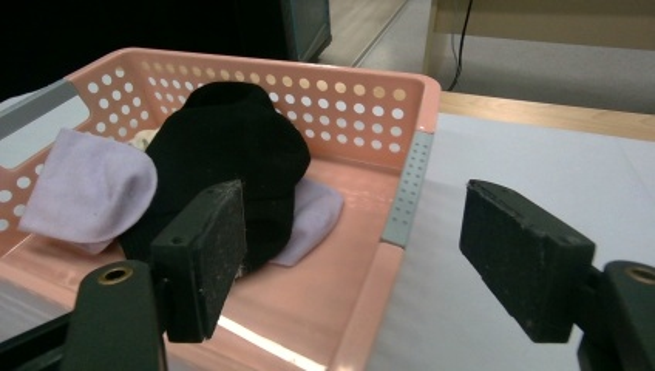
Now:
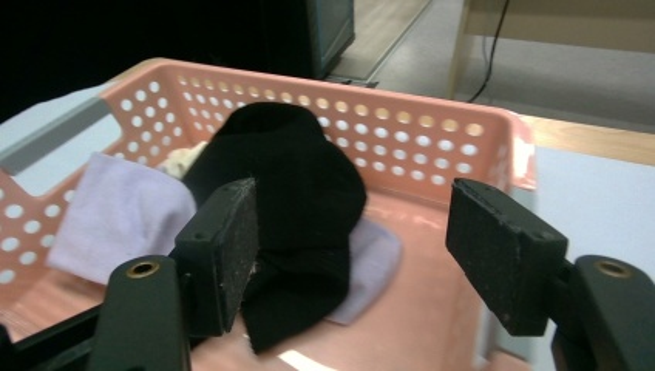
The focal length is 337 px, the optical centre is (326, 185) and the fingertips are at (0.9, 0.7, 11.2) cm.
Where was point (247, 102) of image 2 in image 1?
[205, 83]
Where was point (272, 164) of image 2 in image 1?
[225, 132]
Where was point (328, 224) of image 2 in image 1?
[272, 179]
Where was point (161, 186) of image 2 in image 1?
[125, 155]
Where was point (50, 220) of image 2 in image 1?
[21, 190]
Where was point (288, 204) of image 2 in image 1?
[238, 165]
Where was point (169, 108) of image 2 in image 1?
[135, 93]
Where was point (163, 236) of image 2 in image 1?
[126, 196]
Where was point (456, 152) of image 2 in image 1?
[388, 117]
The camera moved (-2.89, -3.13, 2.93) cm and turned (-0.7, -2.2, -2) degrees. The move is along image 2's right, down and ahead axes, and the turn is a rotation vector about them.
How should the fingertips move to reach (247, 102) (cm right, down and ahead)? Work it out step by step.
Same point in image 1: (205, 83)
Lens distortion: small
With the camera's turn undone = (205, 83) rotated by (0.7, 2.2, 2) degrees = (223, 76)
Shift in y = 76 - 102 = -26 px
Pixels from centre = 76 - 185 = -109 px
Depth = (focal length * move down - pixels from centre * move ahead) / shift = (337 * (-3.13) - (-109) * 2.93) / (-26) = (-1054.81 - (-319.37)) / (-26) = -735.44 / (-26) = 28.3 cm
Right of the camera = (x - centre x) * depth / focal length = (247 - 326) * 28.3 / 337 = -6.6 cm
Down from the camera = (y - centre y) * depth / focal length = (102 - 185) * 28.3 / 337 = -7.0 cm
Offset = (right, down, depth) - fingertips = (-6.6, -7.0, 28.3) - (0.9, 0.7, 11.2) = (-7.5, -7.7, 17.1) cm
If I closed now, would that point be between the fingertips? no
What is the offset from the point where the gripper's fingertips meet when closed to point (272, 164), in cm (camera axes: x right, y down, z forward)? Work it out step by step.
Same point in image 1: (225, 132)
Lens distortion: small
With the camera's turn undone = (225, 132) rotated by (0.7, 2.2, 2) degrees = (241, 125)
Shift in y = 125 - 164 = -39 px
Pixels from centre = 125 - 185 = -60 px
Depth = (focal length * move down - pixels from centre * move ahead) / shift = (337 * (-3.13) - (-60) * 2.93) / (-39) = (-1054.81 - (-175.8)) / (-39) = -879.01 / (-39) = 22.5 cm
Right of the camera = (x - centre x) * depth / focal length = (272 - 326) * 22.5 / 337 = -3.6 cm
Down from the camera = (y - centre y) * depth / focal length = (164 - 185) * 22.5 / 337 = -1.4 cm
Offset = (right, down, depth) - fingertips = (-3.6, -1.4, 22.5) - (0.9, 0.7, 11.2) = (-4.5, -2.1, 11.3) cm
If I closed now, would that point be between the fingertips? no
